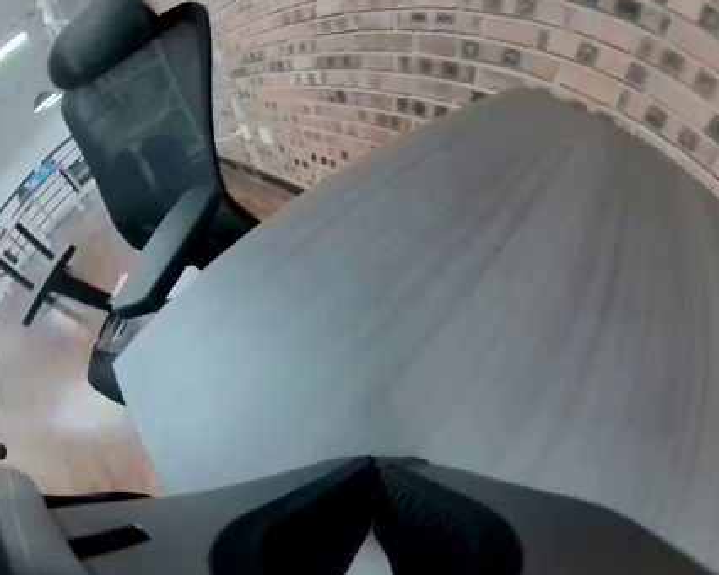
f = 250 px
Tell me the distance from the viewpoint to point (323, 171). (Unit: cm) approx. 115.7cm
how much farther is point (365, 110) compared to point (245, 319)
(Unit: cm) approx. 63.3cm
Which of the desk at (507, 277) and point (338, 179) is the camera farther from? point (338, 179)
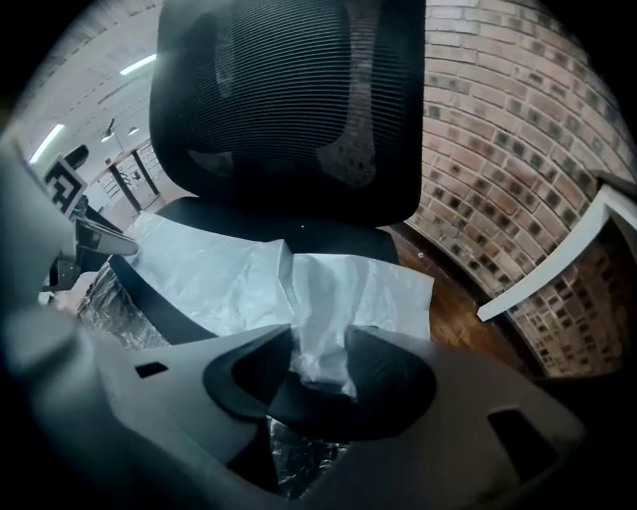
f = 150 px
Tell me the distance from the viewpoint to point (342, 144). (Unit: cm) approx. 12.5cm
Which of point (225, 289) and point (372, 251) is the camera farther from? point (372, 251)
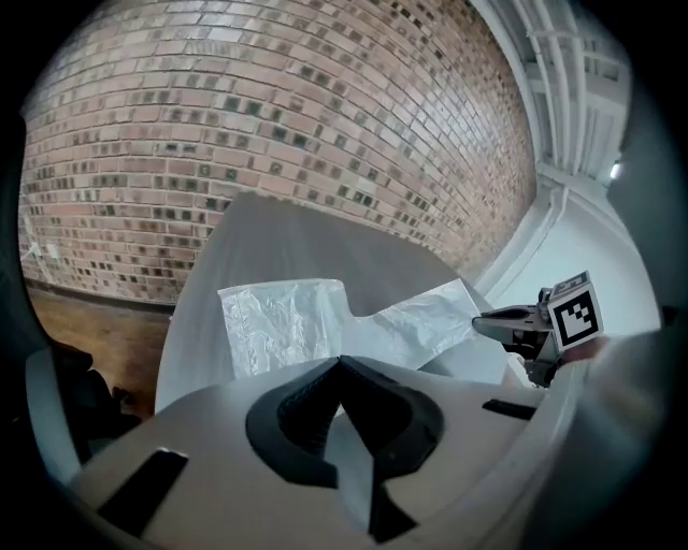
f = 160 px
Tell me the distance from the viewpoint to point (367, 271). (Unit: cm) approx. 38.4cm
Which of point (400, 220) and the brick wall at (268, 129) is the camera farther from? point (400, 220)
